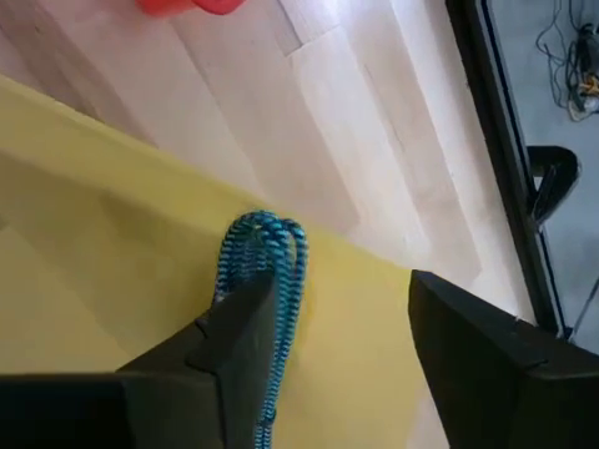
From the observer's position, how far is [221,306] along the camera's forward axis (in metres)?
0.083

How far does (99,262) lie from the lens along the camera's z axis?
0.525ft

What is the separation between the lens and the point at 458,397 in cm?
8.0

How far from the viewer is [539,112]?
204.1 cm

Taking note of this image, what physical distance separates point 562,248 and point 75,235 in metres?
2.689

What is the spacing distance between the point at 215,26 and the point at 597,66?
2988 millimetres

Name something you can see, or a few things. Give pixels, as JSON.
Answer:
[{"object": "teal tie", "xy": [288, 292]}]

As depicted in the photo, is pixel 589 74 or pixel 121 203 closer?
pixel 121 203

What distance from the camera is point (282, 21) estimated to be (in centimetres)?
20.4

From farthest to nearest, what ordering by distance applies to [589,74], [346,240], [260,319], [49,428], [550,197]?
[589,74] → [550,197] → [346,240] → [260,319] → [49,428]

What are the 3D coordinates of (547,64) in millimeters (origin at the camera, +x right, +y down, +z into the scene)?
(1302, -843, 2069)

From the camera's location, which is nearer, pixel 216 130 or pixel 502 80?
pixel 216 130

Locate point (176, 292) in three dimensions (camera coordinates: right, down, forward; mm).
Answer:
(-54, 30, 179)

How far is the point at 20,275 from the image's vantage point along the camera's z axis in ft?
0.474

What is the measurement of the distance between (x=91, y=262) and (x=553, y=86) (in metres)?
2.551

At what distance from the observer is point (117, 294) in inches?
6.49

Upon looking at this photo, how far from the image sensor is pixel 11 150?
0.463 feet

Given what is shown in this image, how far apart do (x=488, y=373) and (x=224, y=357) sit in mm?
45
